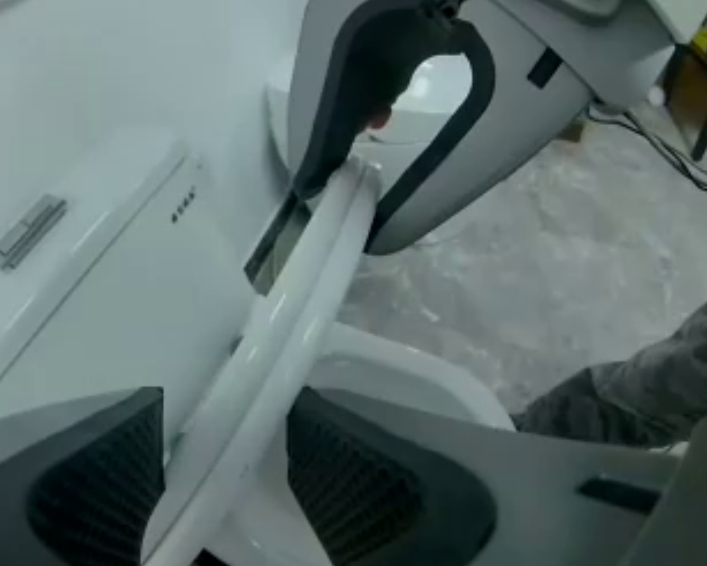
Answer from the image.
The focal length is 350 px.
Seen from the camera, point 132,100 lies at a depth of 17.9 inches.
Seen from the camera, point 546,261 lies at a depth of 42.4 inches.
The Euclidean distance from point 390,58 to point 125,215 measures 10.0 inches.
